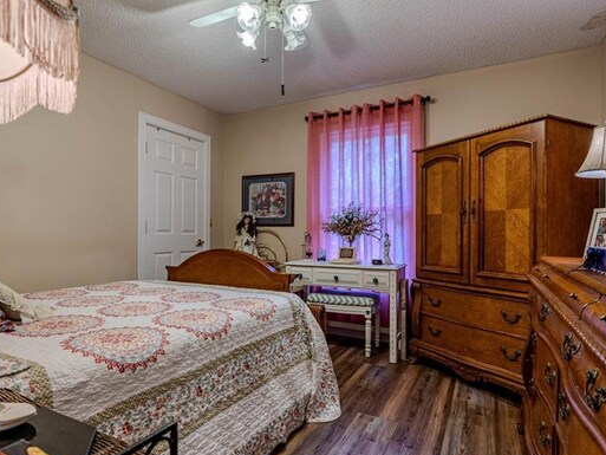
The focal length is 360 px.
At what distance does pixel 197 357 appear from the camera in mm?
1435

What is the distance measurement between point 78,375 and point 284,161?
344 cm

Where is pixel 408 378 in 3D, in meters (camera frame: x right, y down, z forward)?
(0.79, 1.15, 2.80)

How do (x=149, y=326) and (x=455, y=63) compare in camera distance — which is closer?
(x=149, y=326)

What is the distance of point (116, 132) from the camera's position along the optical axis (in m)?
3.15

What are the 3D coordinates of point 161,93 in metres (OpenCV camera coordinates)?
(-1.46, -1.37, 3.60)

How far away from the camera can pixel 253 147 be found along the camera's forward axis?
4.41 m

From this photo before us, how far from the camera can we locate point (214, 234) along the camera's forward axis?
4.41 metres

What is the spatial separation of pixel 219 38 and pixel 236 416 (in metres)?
2.56

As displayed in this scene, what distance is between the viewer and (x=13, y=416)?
2.00 ft

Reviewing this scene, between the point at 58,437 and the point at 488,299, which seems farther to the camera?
the point at 488,299

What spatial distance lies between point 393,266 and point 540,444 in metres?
1.87

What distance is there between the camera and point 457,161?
9.25 feet

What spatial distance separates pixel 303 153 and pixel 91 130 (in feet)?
7.02

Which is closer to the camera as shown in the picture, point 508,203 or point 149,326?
point 149,326

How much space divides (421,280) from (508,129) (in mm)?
1307

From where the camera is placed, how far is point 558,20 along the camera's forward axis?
2.62m

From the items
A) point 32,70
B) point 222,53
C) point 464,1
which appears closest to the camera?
point 32,70

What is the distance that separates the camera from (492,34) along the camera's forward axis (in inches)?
110

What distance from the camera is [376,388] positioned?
2613 mm

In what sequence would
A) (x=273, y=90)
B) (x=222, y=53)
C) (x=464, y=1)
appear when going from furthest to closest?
(x=273, y=90) > (x=222, y=53) > (x=464, y=1)

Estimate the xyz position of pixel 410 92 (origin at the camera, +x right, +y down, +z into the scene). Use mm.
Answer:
(1031, -1307, 3610)

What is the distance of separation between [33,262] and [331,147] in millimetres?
2915
